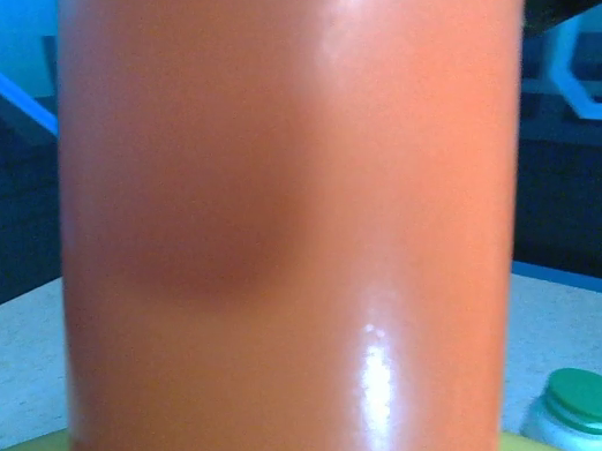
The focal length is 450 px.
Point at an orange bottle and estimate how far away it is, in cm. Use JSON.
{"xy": [287, 164], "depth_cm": 4.2}
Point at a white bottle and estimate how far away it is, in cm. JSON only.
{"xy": [577, 418], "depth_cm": 24.4}
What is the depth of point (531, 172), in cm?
60.4
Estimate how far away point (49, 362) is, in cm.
44.7
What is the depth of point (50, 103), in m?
0.55
